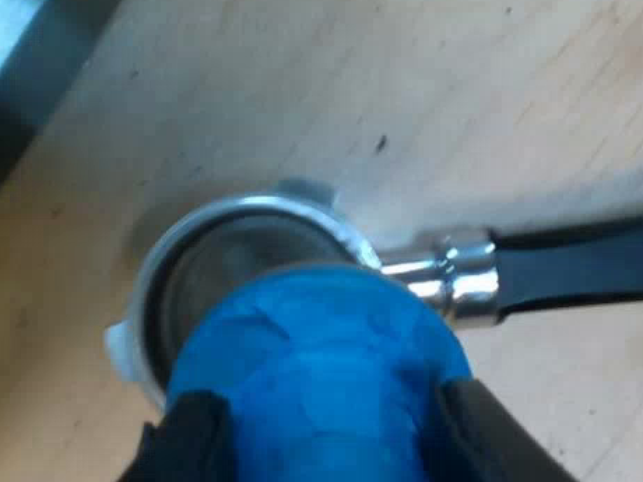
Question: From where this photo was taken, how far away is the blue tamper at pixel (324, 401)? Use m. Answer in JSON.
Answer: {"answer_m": 0.108}

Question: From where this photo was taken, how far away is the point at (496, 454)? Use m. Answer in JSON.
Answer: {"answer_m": 0.094}

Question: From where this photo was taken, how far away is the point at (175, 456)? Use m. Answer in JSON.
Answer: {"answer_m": 0.095}

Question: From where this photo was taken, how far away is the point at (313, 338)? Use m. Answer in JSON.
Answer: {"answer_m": 0.122}

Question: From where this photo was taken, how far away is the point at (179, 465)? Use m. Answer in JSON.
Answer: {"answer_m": 0.093}

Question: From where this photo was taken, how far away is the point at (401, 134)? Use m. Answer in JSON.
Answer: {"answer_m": 0.236}

